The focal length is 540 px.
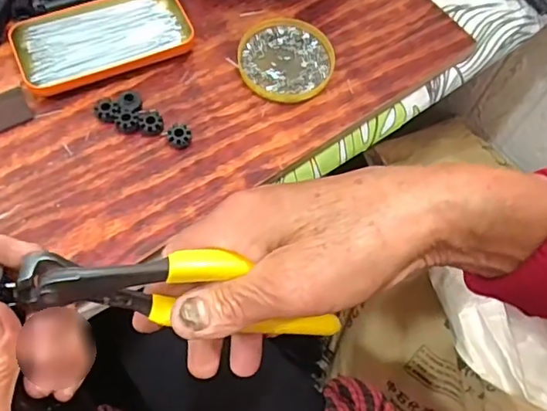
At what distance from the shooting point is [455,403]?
0.932 metres

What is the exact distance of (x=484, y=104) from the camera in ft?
2.869

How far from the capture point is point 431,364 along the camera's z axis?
3.056ft

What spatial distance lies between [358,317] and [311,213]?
809 millimetres

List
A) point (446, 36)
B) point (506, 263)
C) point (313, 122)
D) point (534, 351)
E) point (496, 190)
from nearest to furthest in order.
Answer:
point (496, 190), point (506, 263), point (313, 122), point (446, 36), point (534, 351)

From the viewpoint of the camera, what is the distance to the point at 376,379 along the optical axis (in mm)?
986

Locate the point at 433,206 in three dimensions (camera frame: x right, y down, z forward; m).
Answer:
(0.060, 0.000, 0.203)

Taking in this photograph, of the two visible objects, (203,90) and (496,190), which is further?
(203,90)

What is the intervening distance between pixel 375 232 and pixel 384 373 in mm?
838

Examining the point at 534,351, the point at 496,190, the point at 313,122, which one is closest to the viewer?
the point at 496,190

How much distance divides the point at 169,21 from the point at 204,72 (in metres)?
0.058

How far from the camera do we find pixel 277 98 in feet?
1.529

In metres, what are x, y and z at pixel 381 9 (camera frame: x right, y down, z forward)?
(0.105, -0.191, 0.529)

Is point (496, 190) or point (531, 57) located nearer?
point (496, 190)

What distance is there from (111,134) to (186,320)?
0.248 meters

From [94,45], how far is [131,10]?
0.047m

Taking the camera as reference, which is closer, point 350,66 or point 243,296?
point 243,296

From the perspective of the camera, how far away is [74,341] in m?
0.261

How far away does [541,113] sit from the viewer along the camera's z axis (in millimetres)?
797

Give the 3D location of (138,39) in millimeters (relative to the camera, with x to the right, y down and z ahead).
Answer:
(-116, -143, 468)

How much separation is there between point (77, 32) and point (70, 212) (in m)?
0.164

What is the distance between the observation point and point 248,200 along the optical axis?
0.230m

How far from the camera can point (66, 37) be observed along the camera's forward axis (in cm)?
46.2
